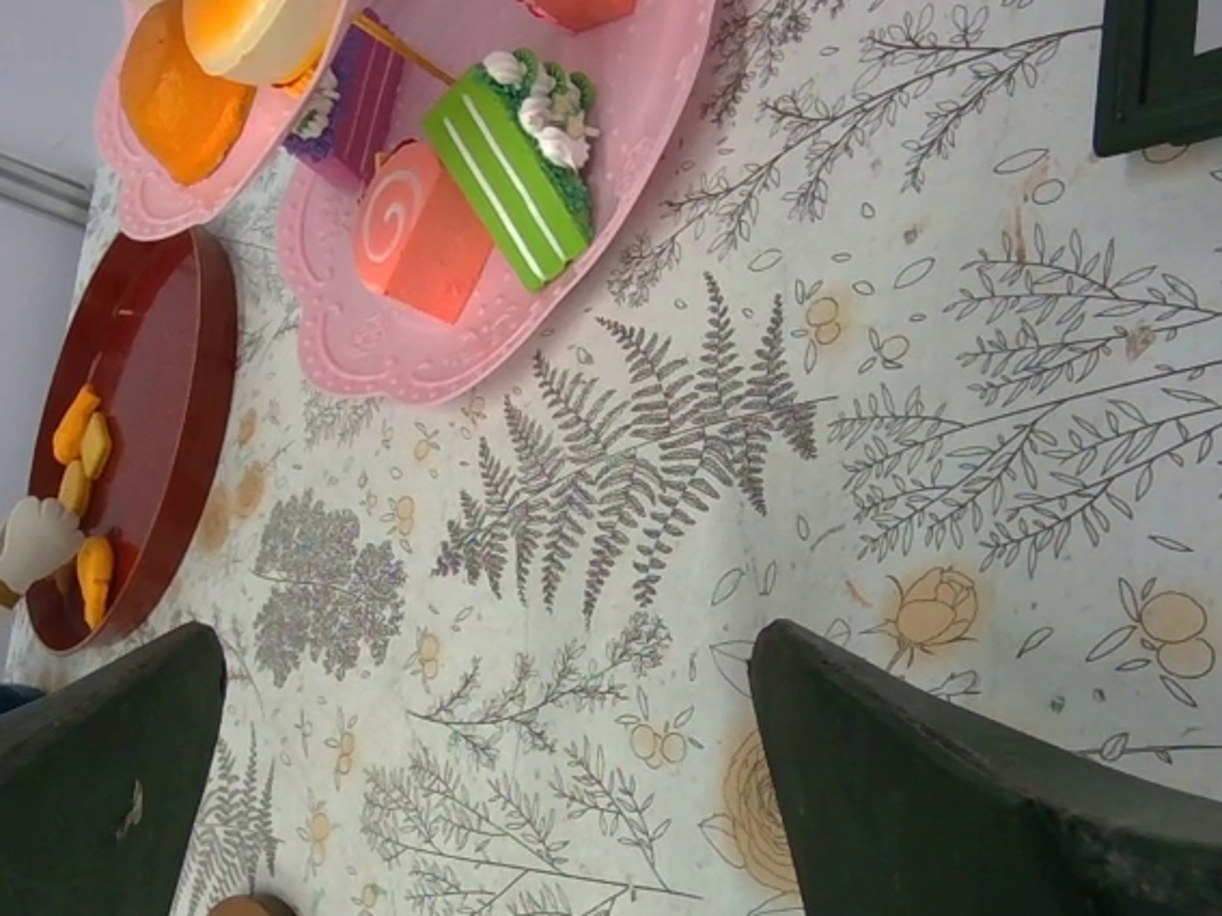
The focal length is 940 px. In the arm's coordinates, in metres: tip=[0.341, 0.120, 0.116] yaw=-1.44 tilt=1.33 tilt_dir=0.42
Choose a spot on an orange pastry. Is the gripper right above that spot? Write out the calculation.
Orange pastry: pixel (188, 106)
Where the gripper would land: (848, 703)
Error right in the picture ~ -0.134 m
Error up in the picture ~ 0.195 m
Picture right, in the arm's axes = (cos(yaw), sin(yaw)) = (cos(-1.44), sin(-1.44)) = (0.130, -0.991)
Picture up, in the arm's axes = (-sin(yaw), cos(yaw)) = (0.991, 0.130)
Move = error right * picture right + error up * picture up = -0.134 * (0.130, -0.991) + 0.195 * (0.991, 0.130) = (0.176, 0.158) m
New position = tip + move = (0.341, 0.120) + (0.176, 0.158) = (0.517, 0.278) m
Length of the move = sqrt(0.176**2 + 0.158**2) = 0.237 m
Lined up (within 0.02 m)? 0.237 >= 0.02, so no
